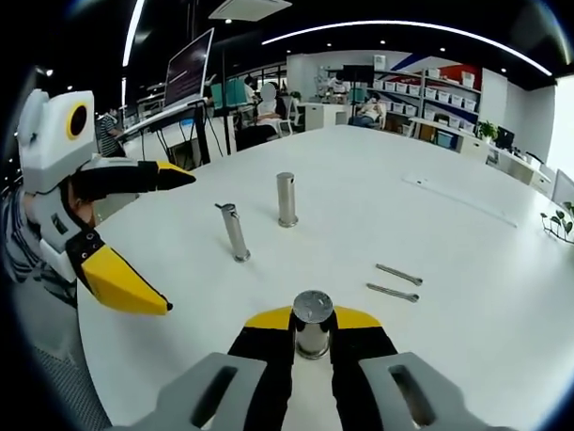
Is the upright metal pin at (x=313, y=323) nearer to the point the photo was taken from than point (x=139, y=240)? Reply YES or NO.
YES
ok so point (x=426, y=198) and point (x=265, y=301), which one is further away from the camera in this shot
point (x=426, y=198)
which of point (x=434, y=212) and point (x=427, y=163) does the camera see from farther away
point (x=427, y=163)
